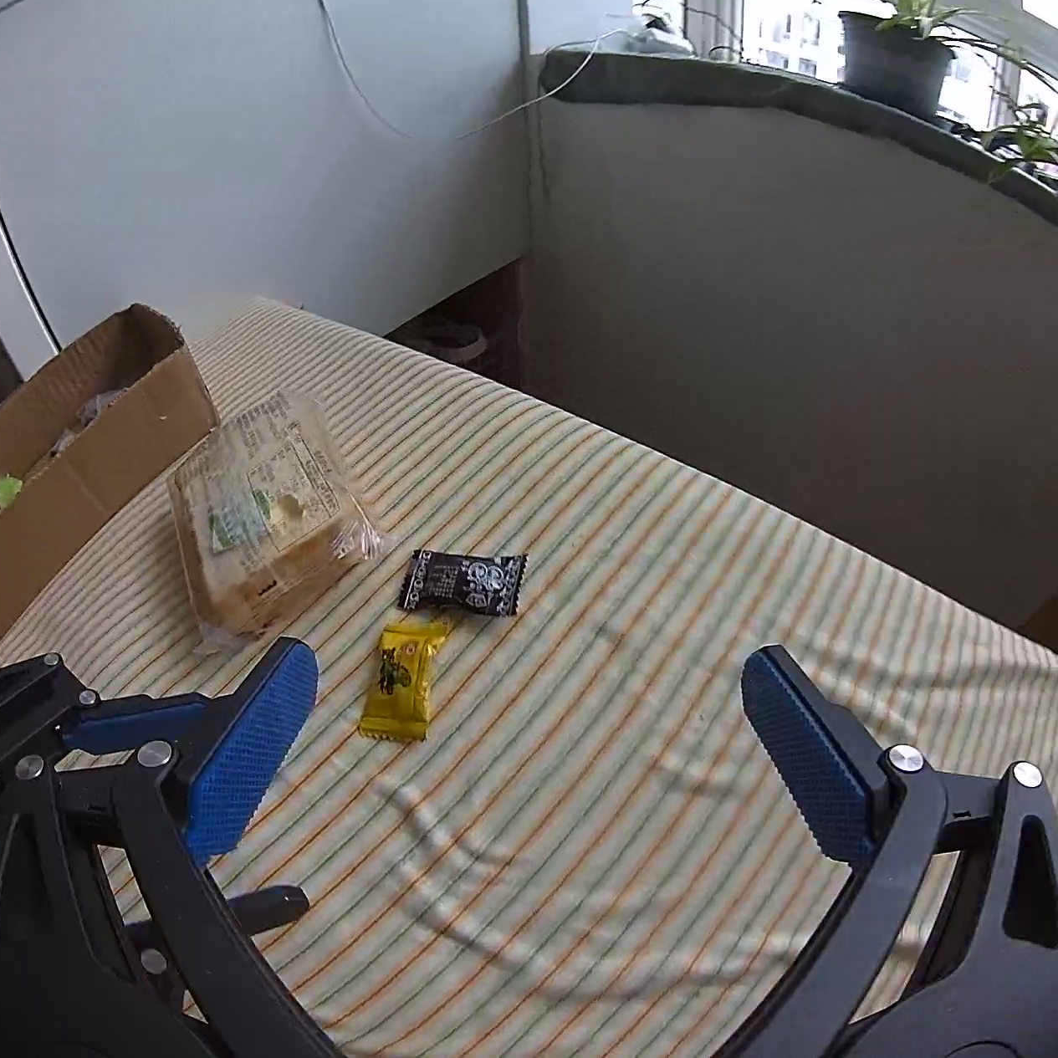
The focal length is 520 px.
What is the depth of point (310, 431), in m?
0.22
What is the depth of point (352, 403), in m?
0.29
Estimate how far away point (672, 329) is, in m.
0.64
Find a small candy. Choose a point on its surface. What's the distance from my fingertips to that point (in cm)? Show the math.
Where the fingertips would meet: at (529, 641), depth ≈ 12.9 cm
Small candy: at (483, 584), depth ≈ 19.9 cm
Ahead = object depth - fingertip depth = 19.9 - 12.9 = 7.0 cm
Right of the fingertips ≈ -1.8 cm
Down from the fingertips ≈ -0.3 cm
Straight-line distance = √(ahead² + right² + down²) = √(7.0² + (-1.8)² + (-0.3)²) = 7.2 cm
